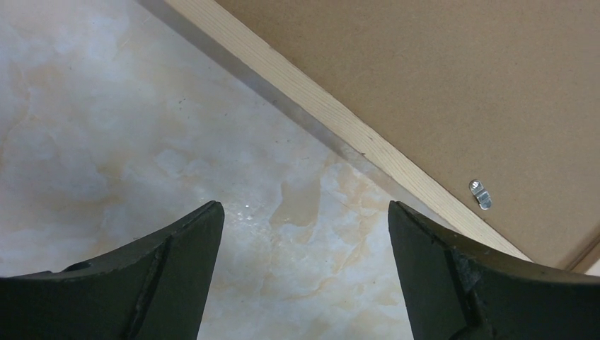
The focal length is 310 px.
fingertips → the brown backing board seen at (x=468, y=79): 122 mm
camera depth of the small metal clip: 196 mm
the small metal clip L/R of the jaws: Right
